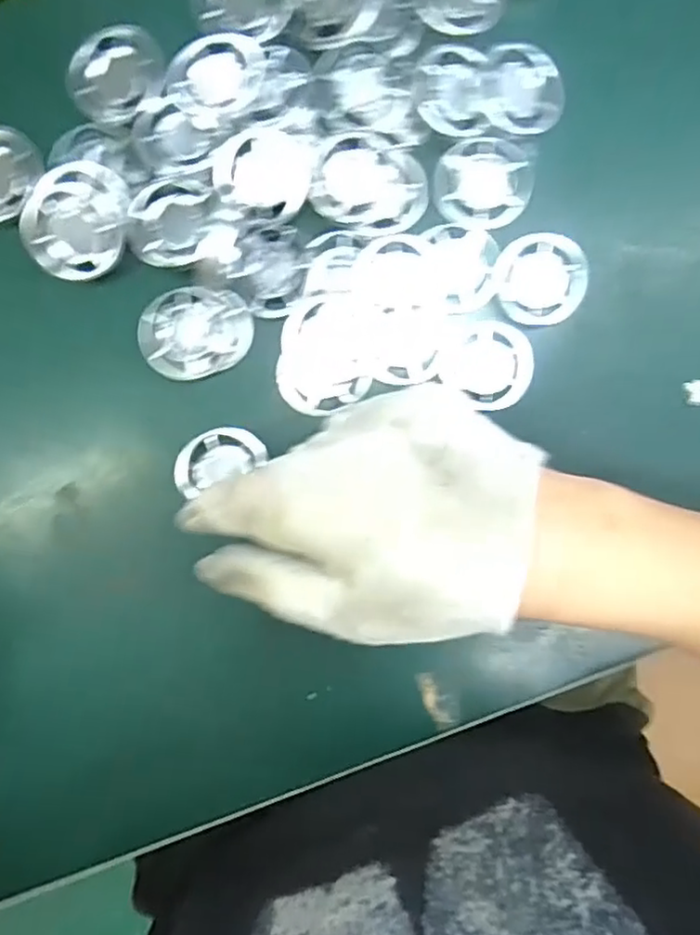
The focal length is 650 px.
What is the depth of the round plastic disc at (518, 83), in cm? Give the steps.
Edge pixels: (523, 43), (523, 136)
True span: about 4.1 cm
Span in the image = 136 - 43 = 93 px
Distance from the camera = focal length * true span / span in the image = 650 * 4.1 / 93 = 28.7 cm
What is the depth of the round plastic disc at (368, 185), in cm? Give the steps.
Edge pixels: (309, 189), (428, 189)
True span: about 5.3 cm
Span in the image = 428 - 309 = 119 px
Distance from the camera = focal length * true span / span in the image = 650 * 5.3 / 119 = 28.9 cm
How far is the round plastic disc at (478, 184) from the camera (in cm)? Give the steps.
Edge pixels: (433, 182), (534, 182)
True span: about 4.6 cm
Span in the image = 534 - 433 = 101 px
Distance from the camera = focal length * true span / span in the image = 650 * 4.6 / 101 = 29.6 cm
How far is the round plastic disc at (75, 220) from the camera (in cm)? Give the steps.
Edge pixels: (74, 161), (74, 281)
True span: about 5.4 cm
Span in the image = 281 - 161 = 120 px
Distance from the camera = focal length * true span / span in the image = 650 * 5.4 / 120 = 29.3 cm
